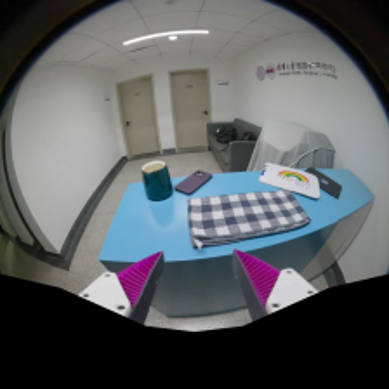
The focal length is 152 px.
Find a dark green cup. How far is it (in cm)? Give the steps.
Pixel: (155, 179)
Edge pixels: (145, 183), (169, 178)
Span in pixels = sqrt((169 - 145)^2 + (183 - 178)^2) = 25 px
Real span ≈ 8.4 cm
Distance from the camera = focal length * real span / span in pixels = 152 * 8.4 / 25 = 51.1 cm
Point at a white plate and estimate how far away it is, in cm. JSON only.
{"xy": [299, 178], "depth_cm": 58.3}
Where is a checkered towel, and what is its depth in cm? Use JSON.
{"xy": [247, 214], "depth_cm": 43.0}
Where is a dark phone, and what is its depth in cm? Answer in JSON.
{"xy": [193, 181], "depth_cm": 61.0}
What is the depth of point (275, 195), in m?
0.488
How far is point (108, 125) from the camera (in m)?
2.819
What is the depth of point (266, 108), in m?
2.032
